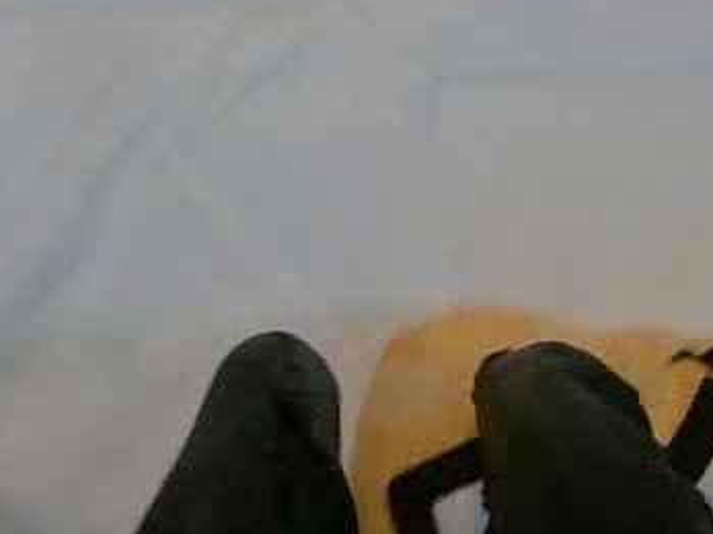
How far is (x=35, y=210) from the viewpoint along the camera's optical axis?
6.03 inches

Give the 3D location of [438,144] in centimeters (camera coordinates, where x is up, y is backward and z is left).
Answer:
(2.3, -16.3, -1.6)

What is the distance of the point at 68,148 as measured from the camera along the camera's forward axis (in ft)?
0.516

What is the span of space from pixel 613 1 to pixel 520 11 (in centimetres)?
2.1

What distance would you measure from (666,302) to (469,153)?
0.046 metres

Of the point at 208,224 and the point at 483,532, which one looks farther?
the point at 208,224

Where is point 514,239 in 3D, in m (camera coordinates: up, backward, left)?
(0.005, -0.154, -0.029)

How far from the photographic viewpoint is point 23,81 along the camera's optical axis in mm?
161

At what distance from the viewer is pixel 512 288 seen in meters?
0.149

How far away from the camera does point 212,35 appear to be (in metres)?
0.169

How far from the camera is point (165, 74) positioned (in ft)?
0.538

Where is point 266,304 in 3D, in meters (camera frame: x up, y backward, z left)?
(-0.007, -0.147, 0.016)

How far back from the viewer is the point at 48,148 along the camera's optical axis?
157 millimetres

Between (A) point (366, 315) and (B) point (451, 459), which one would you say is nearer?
(B) point (451, 459)

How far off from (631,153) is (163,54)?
0.094m

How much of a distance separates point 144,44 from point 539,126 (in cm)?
8.0

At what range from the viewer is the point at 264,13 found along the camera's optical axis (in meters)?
0.172

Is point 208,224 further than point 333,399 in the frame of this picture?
Yes

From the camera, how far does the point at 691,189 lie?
0.534 feet

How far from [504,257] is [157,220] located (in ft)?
0.209
